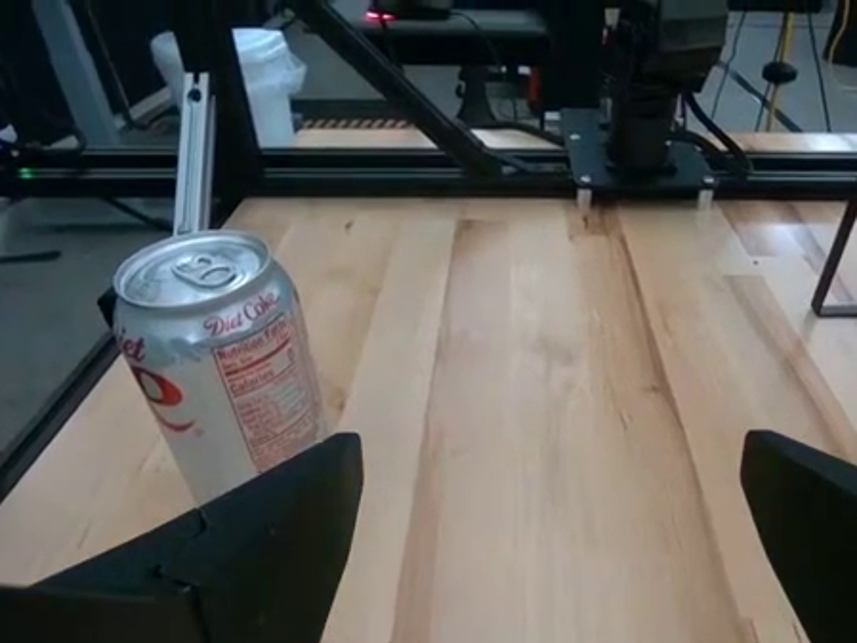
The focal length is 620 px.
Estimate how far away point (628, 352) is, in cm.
38.2
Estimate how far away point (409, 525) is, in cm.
28.0
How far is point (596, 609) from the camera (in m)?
0.249
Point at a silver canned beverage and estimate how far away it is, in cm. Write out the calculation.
Location: (210, 327)
Opposite edges: (144, 390), (300, 312)
Size in the image = √((300 − 144)² + (390 − 312)²) = 174 px
True size ≈ 6.1 cm
Distance = focal length × true size ÷ size in the image = 620 × 6.1 ÷ 174 = 21.7 cm
